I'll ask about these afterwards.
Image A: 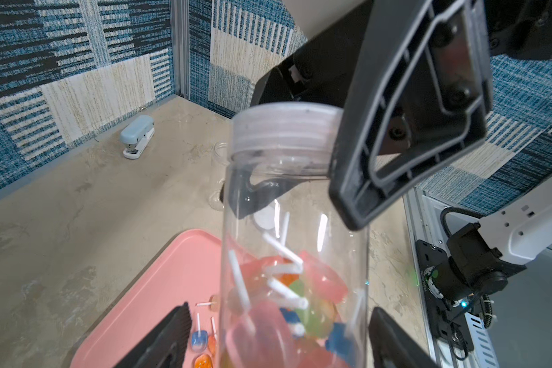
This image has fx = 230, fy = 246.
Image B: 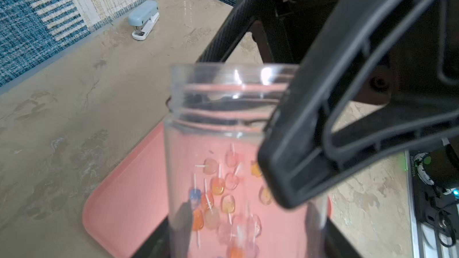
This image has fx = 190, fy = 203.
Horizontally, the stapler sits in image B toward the left.
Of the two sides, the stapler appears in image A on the left.
